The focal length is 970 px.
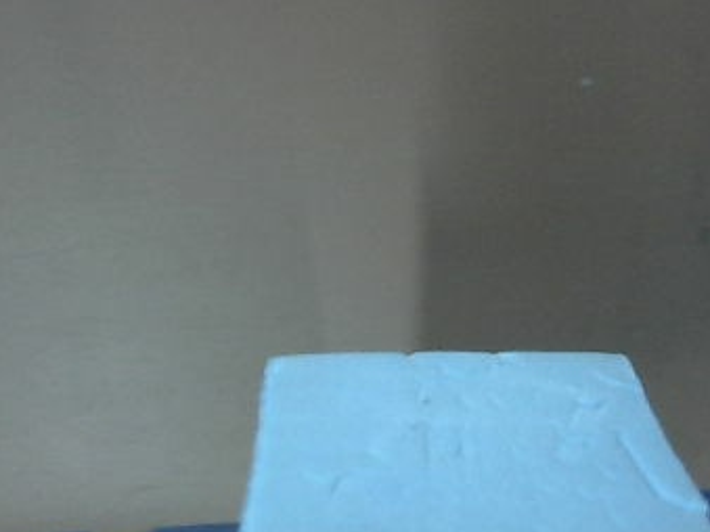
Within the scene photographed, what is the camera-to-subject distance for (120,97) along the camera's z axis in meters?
0.22

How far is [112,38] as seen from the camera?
216 mm

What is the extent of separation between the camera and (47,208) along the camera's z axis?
0.742 feet

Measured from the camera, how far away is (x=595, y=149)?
0.708 ft

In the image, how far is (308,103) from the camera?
0.22 metres

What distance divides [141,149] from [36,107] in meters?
0.03

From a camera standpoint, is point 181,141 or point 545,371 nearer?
point 545,371

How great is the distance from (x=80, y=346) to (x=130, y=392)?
1.6 cm

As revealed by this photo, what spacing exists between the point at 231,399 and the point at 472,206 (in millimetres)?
74

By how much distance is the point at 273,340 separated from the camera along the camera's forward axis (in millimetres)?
231

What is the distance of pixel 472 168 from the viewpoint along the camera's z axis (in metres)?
0.22

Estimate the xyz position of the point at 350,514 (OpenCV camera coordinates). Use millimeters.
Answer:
(-1, 32, 126)

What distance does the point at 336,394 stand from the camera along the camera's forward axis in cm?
15.4

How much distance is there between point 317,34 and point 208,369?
0.08 m

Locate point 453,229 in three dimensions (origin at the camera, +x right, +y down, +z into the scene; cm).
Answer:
(2.3, -0.8, 22.2)

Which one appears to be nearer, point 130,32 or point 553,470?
point 553,470

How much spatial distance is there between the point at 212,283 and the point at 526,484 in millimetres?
115

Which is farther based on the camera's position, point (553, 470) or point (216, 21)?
point (216, 21)

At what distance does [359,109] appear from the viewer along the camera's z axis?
21.7 cm

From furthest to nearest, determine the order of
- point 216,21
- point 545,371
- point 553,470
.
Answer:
1. point 216,21
2. point 545,371
3. point 553,470

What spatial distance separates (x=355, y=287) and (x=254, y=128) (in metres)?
0.04

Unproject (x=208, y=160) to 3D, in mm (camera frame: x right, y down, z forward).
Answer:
(-33, -24, 221)

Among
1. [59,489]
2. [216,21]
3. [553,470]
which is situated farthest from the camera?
[59,489]
